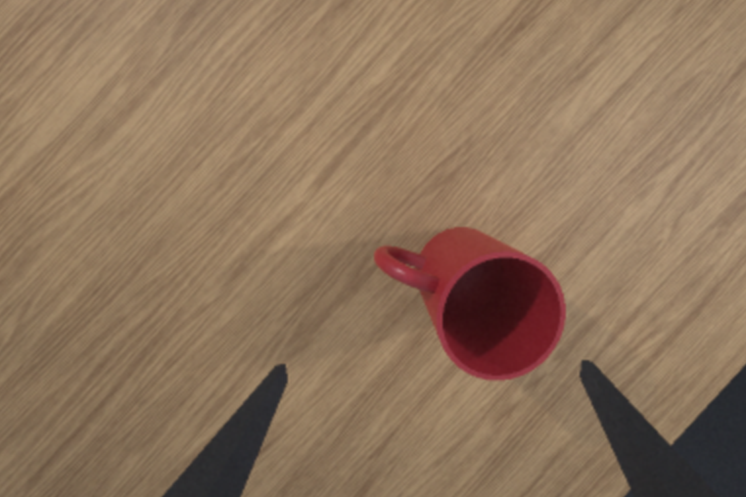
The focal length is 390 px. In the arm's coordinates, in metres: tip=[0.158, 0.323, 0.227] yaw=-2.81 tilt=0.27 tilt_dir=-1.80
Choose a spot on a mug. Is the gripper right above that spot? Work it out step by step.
Mug: at (484, 302)
Where the gripper would land: (400, 263)
Error right in the picture ≈ 0.065 m
Error up in the picture ≈ -0.033 m
Picture right, in the arm's axes = (cos(yaw), sin(yaw)) = (cos(-2.81), sin(-2.81)) = (-0.946, -0.326)
Picture up, in the arm's axes = (-sin(yaw), cos(yaw)) = (0.326, -0.946)
Move = error right * picture right + error up * picture up = 0.065 * (-0.946, -0.326) + (-0.033) * (0.326, -0.946) = (-0.072, 0.010) m
Goal = tip + move = (0.158, 0.323) + (-0.072, 0.010) = (0.086, 0.333) m
Distance to move = sqrt((-0.072)^2 + 0.010^2) = 0.073 m
Lined up (within 0.02 m)? 0.073 >= 0.02, so no
